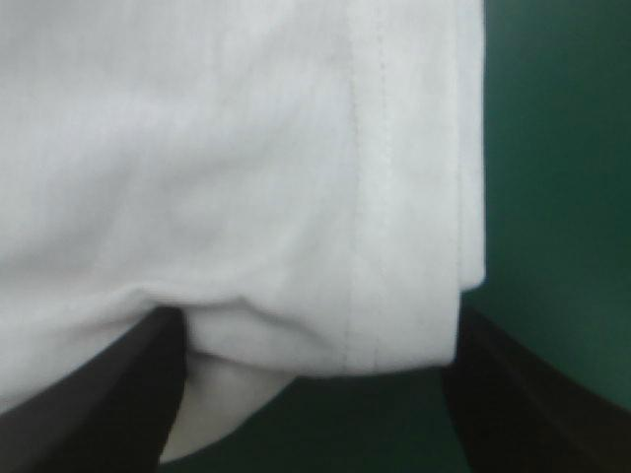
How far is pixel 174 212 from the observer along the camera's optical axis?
10.7 centimetres

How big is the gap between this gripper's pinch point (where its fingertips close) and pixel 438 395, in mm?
40

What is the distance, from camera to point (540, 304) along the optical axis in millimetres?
125

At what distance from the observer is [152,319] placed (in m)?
0.11

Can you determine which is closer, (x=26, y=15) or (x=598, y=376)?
(x=26, y=15)

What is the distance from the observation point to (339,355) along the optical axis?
0.332 ft

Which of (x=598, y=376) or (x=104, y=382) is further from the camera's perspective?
(x=598, y=376)

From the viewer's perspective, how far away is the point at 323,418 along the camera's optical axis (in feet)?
0.44

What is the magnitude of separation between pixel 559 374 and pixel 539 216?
4.2 centimetres

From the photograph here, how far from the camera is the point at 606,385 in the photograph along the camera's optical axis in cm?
13.6

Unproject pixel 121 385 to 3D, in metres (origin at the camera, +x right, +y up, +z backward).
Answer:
(-0.033, -0.030, -0.085)

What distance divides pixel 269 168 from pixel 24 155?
0.165ft

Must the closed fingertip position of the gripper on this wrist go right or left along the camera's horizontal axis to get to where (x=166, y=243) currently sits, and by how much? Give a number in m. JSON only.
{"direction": "left", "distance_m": 0.034}

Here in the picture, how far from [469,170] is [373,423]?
0.247 ft

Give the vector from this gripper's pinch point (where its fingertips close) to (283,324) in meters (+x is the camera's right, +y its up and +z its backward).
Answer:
(-0.008, 0.007, 0.015)

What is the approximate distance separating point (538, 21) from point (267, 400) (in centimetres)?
10.4

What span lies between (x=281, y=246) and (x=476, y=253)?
43mm

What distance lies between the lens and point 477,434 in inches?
3.90

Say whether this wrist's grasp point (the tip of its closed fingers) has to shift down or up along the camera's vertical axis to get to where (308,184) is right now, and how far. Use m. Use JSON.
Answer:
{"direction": "up", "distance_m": 0.037}

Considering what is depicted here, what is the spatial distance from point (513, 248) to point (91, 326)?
100 millimetres

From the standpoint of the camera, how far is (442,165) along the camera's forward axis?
0.10m

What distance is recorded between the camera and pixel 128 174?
0.10 meters

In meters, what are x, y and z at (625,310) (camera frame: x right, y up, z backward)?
(0.081, -0.026, -0.127)

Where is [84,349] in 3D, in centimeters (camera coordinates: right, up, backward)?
(-5.2, -3.1, -11.2)

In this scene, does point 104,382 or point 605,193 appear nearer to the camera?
point 104,382
